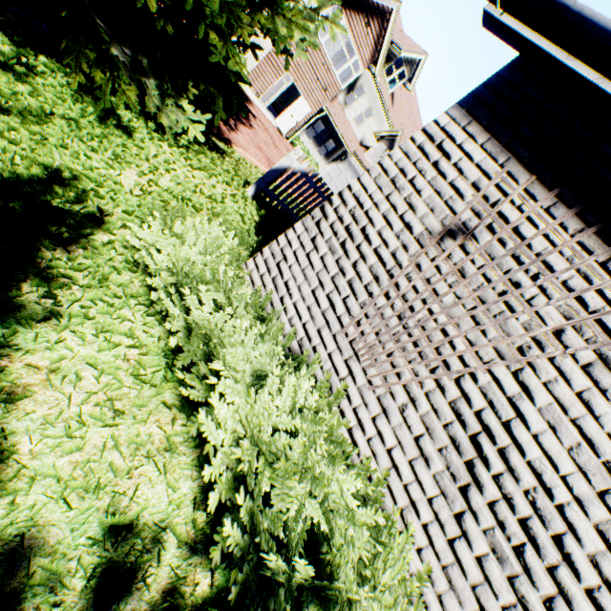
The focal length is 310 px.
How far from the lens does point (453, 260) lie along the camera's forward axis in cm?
245

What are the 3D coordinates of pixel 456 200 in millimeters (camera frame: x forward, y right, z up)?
(2539, 1258, 877)

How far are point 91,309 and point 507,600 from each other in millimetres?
3568

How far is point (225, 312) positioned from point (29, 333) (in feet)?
4.53

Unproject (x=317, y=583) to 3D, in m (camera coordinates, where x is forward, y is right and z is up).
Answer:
(1.59, 0.06, -1.45)

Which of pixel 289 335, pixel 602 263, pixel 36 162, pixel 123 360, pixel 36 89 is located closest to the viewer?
pixel 602 263

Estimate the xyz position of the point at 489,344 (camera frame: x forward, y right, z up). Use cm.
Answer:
(218, 131, -28)

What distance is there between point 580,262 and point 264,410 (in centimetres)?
233

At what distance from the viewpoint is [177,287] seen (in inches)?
116

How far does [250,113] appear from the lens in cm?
1510

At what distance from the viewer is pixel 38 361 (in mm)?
2119

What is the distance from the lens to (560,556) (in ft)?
5.88

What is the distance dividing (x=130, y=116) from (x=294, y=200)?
3.40 meters

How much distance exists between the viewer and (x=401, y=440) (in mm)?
2334

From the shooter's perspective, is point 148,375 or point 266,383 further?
point 148,375

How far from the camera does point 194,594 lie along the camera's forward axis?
5.81 ft

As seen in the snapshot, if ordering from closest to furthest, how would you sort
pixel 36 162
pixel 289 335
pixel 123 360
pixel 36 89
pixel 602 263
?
pixel 602 263 → pixel 123 360 → pixel 289 335 → pixel 36 162 → pixel 36 89

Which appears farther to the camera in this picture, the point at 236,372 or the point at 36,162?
the point at 36,162

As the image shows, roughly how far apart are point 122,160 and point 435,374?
4871mm

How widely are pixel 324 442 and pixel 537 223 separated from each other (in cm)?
218

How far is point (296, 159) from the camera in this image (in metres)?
6.16

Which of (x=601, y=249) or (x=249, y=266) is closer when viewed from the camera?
(x=601, y=249)

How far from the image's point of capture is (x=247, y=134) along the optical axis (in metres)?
12.2
